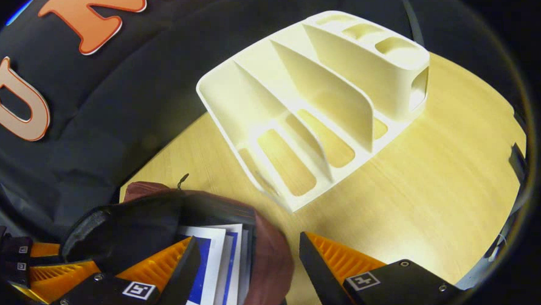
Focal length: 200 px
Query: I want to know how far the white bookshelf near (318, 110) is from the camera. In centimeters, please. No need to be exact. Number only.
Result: 39
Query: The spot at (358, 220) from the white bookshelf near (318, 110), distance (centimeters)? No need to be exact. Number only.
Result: 25
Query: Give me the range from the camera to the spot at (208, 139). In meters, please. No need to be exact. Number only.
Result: 0.50
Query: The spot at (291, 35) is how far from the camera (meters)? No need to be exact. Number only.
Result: 0.31
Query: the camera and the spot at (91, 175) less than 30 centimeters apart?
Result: no
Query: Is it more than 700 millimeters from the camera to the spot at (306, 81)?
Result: no
